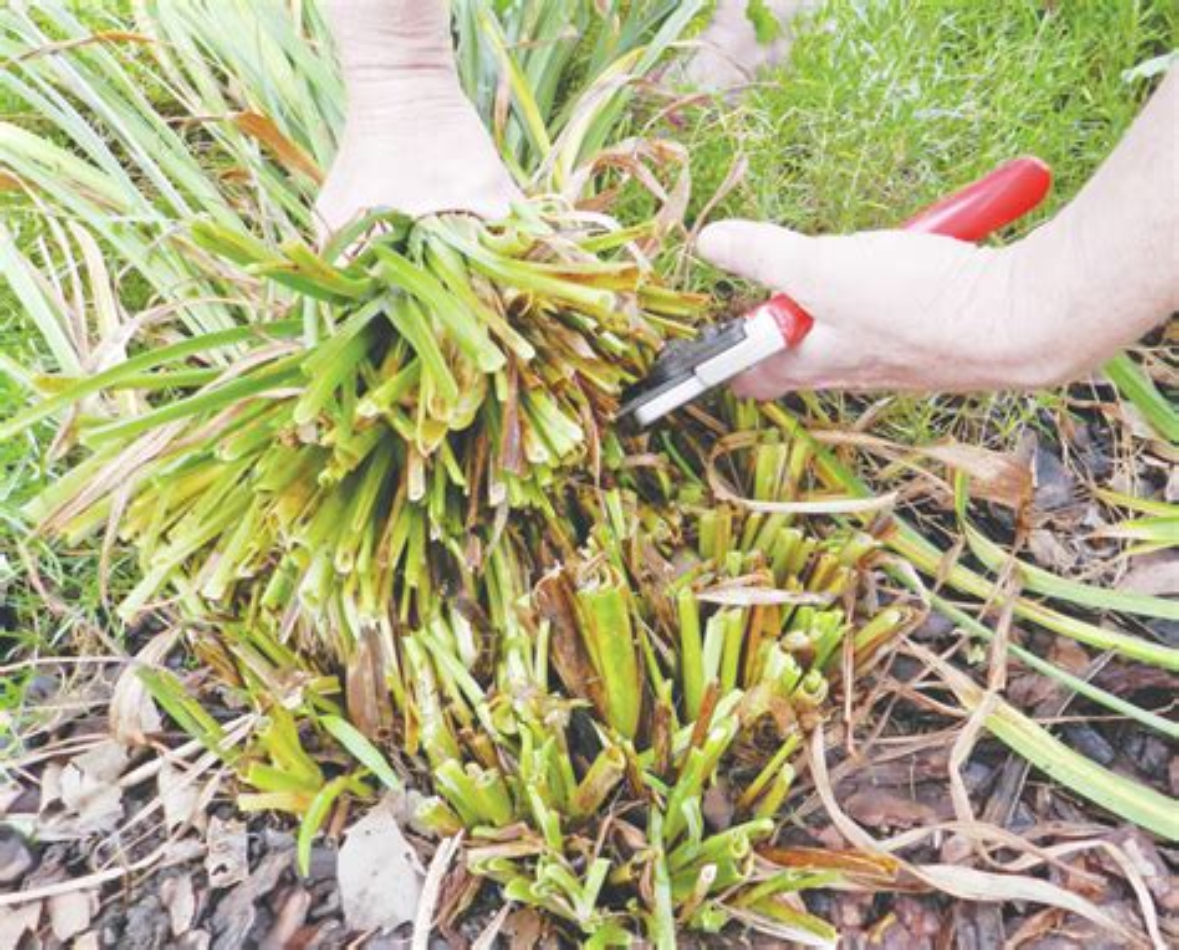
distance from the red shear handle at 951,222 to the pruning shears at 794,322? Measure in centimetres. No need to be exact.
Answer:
8 centimetres
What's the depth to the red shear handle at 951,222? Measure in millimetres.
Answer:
699 millimetres
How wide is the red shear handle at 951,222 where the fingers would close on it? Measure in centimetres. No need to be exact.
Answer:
2 centimetres
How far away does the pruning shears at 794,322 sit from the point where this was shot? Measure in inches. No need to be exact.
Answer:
28 inches
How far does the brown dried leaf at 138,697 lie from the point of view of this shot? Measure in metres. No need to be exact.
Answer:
0.72 metres
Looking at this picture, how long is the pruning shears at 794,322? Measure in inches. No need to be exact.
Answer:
8 inches
